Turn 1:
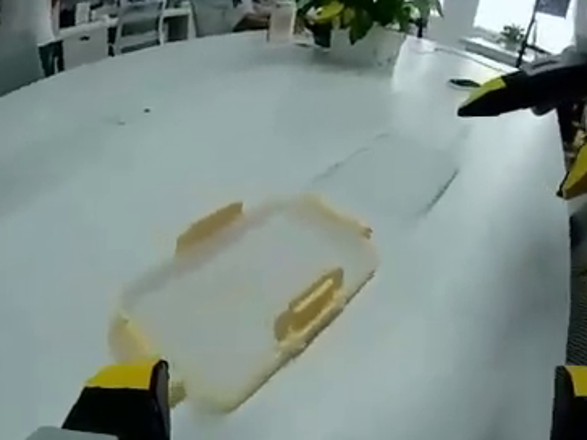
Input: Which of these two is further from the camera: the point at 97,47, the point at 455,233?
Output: The point at 97,47.
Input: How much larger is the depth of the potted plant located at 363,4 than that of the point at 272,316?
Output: 47.2cm.
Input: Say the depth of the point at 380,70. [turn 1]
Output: 80.2cm.
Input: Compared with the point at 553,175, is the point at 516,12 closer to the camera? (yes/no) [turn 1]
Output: No.
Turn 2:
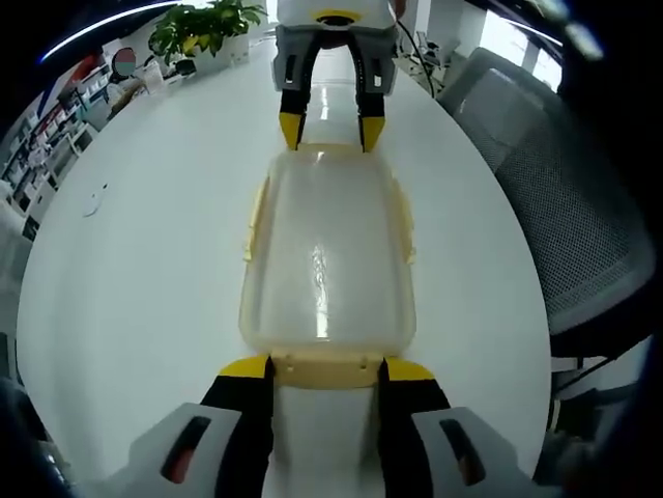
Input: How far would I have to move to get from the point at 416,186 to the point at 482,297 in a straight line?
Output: 11.6cm.
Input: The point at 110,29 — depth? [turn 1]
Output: 236.5cm.
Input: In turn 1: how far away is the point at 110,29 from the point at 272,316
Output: 319.8cm.
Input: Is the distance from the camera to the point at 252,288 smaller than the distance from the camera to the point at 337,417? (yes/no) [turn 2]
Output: No.
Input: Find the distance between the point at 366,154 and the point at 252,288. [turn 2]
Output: 15.6cm.
